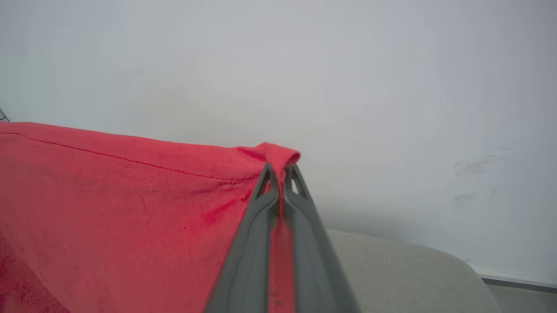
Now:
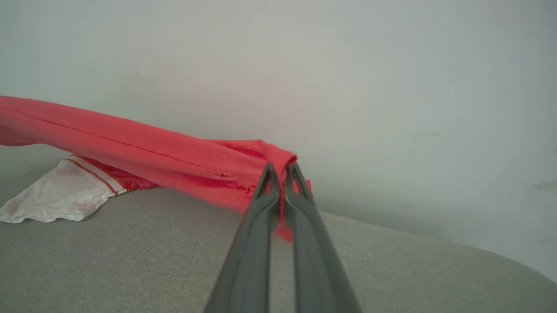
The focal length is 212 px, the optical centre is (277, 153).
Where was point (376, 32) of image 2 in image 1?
[335, 105]
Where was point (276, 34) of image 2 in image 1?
[274, 107]
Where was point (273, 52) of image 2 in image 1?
[273, 117]
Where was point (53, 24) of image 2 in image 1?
[116, 96]
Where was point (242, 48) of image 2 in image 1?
[253, 115]
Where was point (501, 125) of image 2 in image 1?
[424, 155]
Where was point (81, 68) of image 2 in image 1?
[134, 125]
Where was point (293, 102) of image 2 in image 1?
[287, 146]
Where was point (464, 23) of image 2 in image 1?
[386, 99]
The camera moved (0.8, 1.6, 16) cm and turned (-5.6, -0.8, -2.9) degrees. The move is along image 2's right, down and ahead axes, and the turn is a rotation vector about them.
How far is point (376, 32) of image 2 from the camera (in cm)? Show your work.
In image 1: (335, 105)
Lens distortion: small
Without the rotation = (335, 105) rotated by (5.6, 0.8, 2.9) degrees = (343, 86)
Shift in y = 86 - 32 = 54 px
Pixels from centre = 86 - 153 = -67 px
Depth = (focal length * move down - pixels from centre * move ahead) / shift = (212 * 1.6 - (-67) * 16) / 54 = (339.2 - (-1072)) / 54 = 1411.2 / 54 = 26.1 cm
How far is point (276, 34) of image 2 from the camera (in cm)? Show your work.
In image 1: (274, 107)
Lens distortion: small
Without the rotation = (274, 107) rotated by (5.6, 0.8, 2.9) degrees = (280, 85)
Shift in y = 85 - 34 = 51 px
Pixels from centre = 85 - 153 = -68 px
Depth = (focal length * move down - pixels from centre * move ahead) / shift = (212 * 1.6 - (-68) * 16) / 51 = (339.2 - (-1088)) / 51 = 1427.2 / 51 = 28.0 cm
